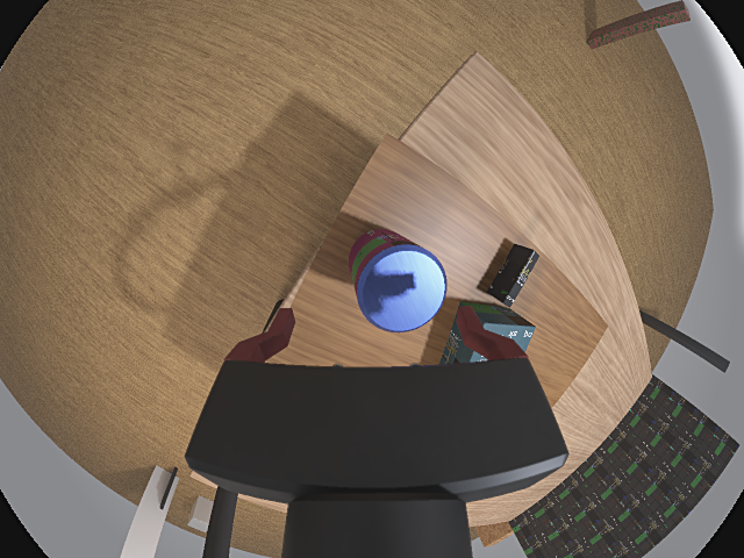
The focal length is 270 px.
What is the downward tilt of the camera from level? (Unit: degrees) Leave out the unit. 71
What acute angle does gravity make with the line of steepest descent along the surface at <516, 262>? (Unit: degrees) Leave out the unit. 0
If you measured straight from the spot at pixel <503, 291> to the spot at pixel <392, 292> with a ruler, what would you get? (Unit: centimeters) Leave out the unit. 18.7
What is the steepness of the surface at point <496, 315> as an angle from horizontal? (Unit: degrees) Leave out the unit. 90
